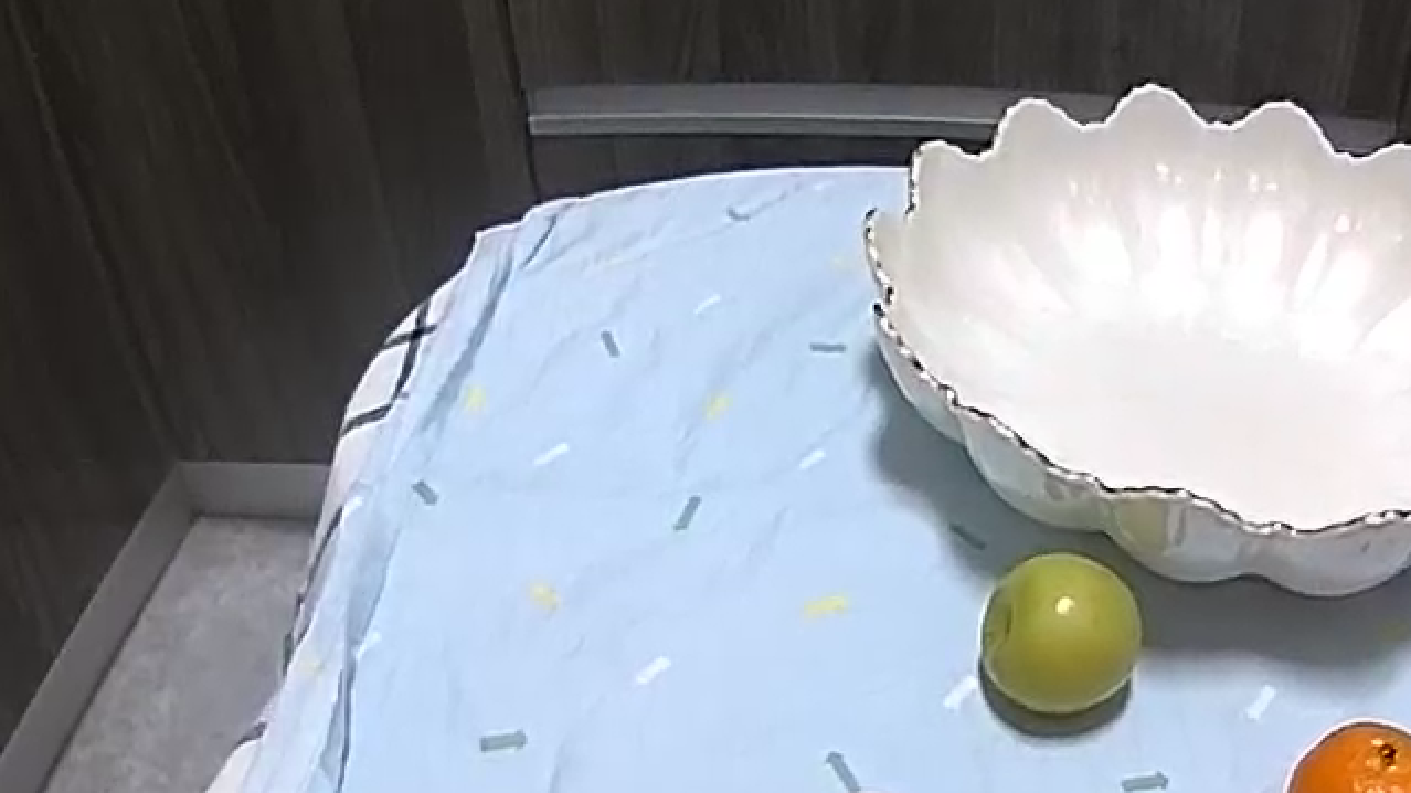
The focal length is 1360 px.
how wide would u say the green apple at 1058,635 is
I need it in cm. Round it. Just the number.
5
